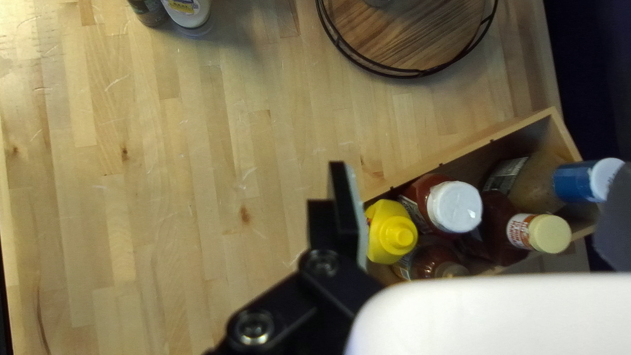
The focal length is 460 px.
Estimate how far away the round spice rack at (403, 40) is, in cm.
64.3
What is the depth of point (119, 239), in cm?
58.0
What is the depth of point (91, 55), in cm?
59.1
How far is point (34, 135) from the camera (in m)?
0.579
